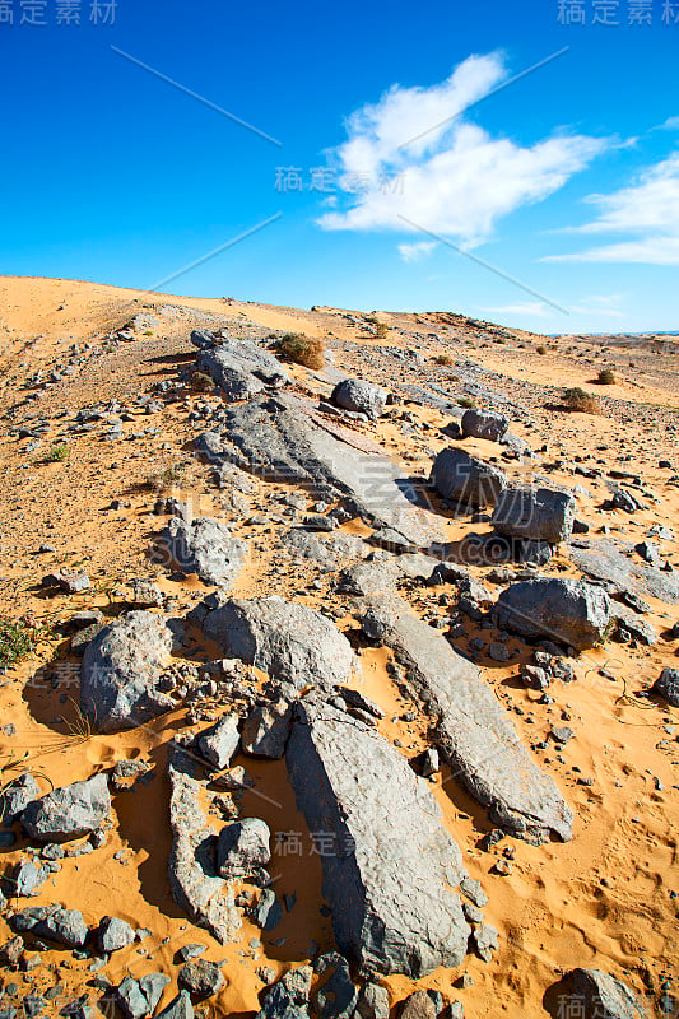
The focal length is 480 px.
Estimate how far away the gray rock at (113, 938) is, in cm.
298.4
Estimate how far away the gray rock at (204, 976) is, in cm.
286.7
